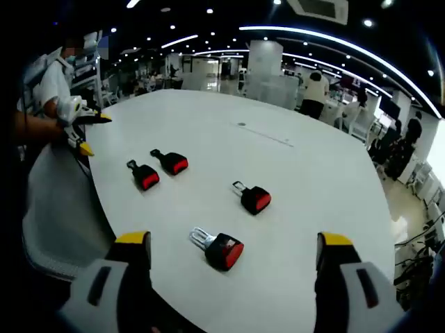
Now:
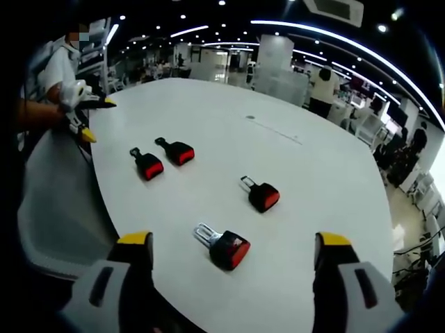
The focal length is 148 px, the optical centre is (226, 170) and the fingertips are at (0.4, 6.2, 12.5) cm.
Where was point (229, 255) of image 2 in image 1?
[223, 256]
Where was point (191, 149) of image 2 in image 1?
[185, 159]
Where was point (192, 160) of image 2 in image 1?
[186, 169]
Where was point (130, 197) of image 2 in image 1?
[128, 206]
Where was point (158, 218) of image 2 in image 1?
[156, 224]
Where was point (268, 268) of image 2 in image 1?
[263, 268]
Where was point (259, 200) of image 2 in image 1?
[251, 202]
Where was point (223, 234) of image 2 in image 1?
[217, 236]
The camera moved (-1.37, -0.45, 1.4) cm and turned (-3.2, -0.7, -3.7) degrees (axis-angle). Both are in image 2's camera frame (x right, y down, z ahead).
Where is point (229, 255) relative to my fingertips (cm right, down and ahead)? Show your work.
Same point in image 1: (223, 256)
Lens distortion: large, but it has little effect on this depth
Corrected for the turn = (223, 256) rotated by (3.2, 0.7, 3.7) degrees = (220, 245)
Disparity in y = 245 - 255 = -10 px
Pixels from centre = 245 - 170 = 75 px
Depth = (focal length * move down - pixels from centre * move ahead) / disparity = (148 * (-0.45) - 75 * 1.4) / (-10) = (-66.6 - 105) / (-10) = -171.6 / (-10) = 17.2 cm
Right of the camera ~ 0.3 cm
Down from the camera ~ 11.4 cm
From the fingertips = (right, down, depth) - fingertips = (0.3, 11.4, 17.2) - (0.4, 6.2, 12.5) = (-0.1, 5.2, 4.7) cm
Would the fingertips close on that exact spot? no
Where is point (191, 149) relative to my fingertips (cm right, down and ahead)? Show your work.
Same point in image 1: (185, 159)
Lens distortion: small
Corrected for the turn = (185, 159) rotated by (3.2, 0.7, 3.7) degrees = (188, 148)
Disparity in x = 188 - 191 = -3 px, too small to triangulate
Depth by eye ~ 34.5 cm
Right of the camera ~ -8.5 cm
Down from the camera ~ -5.0 cm
From the fingertips = (right, down, depth) - fingertips = (-8.5, -5.0, 34.5) - (0.4, 6.2, 12.5) = (-8.9, -11.2, 22.0) cm
Would the fingertips close on that exact spot? no
